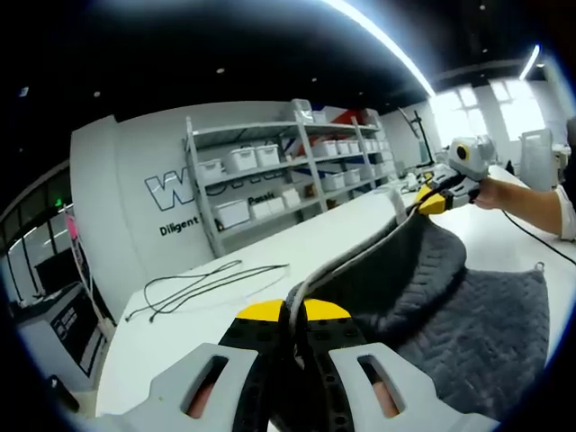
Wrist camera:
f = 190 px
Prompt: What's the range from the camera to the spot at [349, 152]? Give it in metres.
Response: Its depth is about 3.210m.

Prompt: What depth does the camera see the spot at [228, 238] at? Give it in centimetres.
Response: 239.3cm, roughly.

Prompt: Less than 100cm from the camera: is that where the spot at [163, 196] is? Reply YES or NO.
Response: NO

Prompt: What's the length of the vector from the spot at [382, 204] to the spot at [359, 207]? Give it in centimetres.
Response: About 13.8cm.

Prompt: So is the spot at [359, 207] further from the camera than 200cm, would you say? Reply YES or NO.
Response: NO

